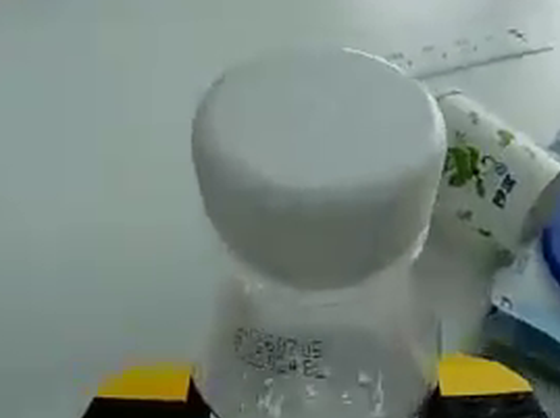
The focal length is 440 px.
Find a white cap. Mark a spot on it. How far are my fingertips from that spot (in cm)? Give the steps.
Where the fingertips would meet: pixel (291, 344), depth ≈ 12.4 cm
White cap: pixel (319, 146), depth ≈ 5.6 cm
Ahead = object depth − fingertip depth = 5.6 − 12.4 = -6.8 cm
Right of the fingertips ≈ 0.5 cm
Down from the fingertips ≈ -5.4 cm
Straight-line distance = √(ahead² + right² + down²) = √((-6.8)² + 0.5² + (-5.4)²) = 8.7 cm
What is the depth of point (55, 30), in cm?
48.5
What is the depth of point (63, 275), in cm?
23.6
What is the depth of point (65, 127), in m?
0.338
